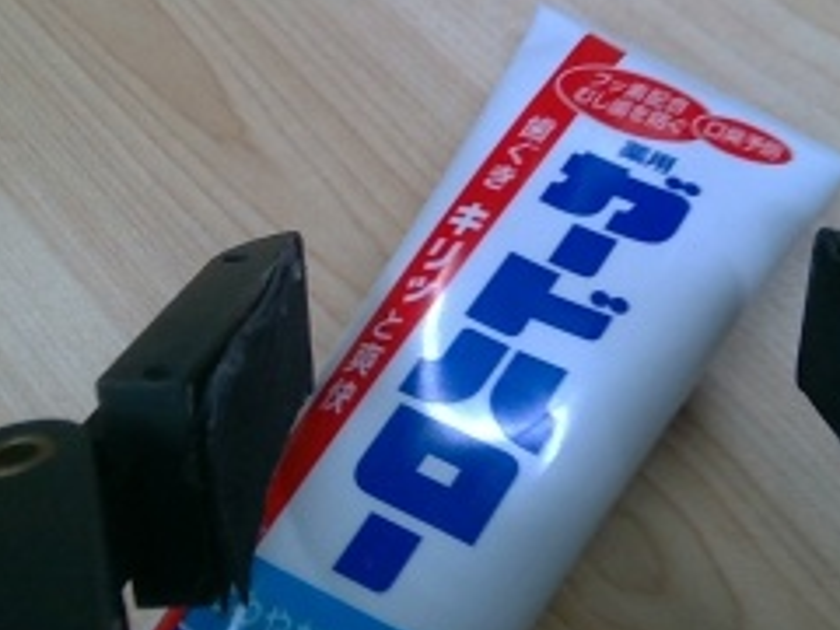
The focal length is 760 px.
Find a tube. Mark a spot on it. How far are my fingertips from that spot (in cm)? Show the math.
Where the fingertips would meet: at (552, 268), depth ≈ 11.2 cm
Tube: at (593, 278), depth ≈ 10.7 cm
Forward = object depth − fingertip depth = 10.7 − 11.2 = -0.5 cm
Right of the fingertips ≈ 0.5 cm
Down from the fingertips ≈ 0.1 cm
Distance = √(forward² + right² + down²) = √((-0.5)² + 0.5² + 0.1²) = 0.7 cm
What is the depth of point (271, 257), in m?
0.09
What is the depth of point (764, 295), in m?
0.13
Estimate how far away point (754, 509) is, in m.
0.12
